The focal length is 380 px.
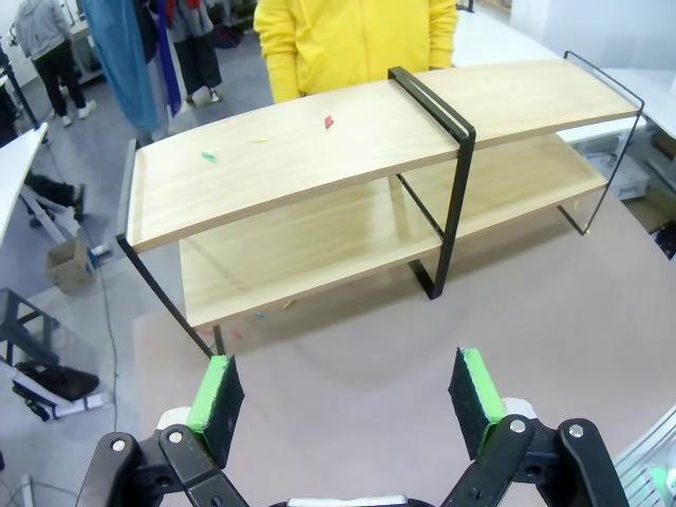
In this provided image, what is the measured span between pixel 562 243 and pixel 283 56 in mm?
775

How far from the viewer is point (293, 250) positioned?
0.591 meters

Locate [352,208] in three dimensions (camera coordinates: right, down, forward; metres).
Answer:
(0.023, -0.084, 0.636)

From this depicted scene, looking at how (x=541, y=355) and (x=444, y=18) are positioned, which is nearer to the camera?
(x=541, y=355)

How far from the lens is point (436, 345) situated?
643 mm

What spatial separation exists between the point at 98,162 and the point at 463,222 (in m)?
2.988

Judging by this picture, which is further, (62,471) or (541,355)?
(62,471)

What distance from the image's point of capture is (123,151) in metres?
2.620

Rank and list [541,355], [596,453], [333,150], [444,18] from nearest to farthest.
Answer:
[596,453] → [333,150] → [541,355] → [444,18]

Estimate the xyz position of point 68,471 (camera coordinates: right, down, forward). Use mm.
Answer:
(-1222, 962, 1232)

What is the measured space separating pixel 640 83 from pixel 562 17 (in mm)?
527

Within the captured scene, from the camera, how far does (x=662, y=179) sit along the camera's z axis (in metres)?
2.026

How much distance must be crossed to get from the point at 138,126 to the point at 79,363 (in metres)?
1.804

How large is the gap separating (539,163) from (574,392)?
43.8cm

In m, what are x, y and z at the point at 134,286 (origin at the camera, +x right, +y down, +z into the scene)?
(-1.060, 0.144, 1.807)

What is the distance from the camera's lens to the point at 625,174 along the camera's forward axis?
1.971 metres

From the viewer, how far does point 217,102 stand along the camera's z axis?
2.865 m

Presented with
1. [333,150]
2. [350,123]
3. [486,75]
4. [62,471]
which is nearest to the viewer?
[333,150]

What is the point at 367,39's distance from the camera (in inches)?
30.24

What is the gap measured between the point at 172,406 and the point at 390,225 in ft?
1.608

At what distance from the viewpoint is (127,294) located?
70.23 inches

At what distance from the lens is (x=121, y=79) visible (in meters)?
2.136

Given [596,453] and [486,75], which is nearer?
[596,453]
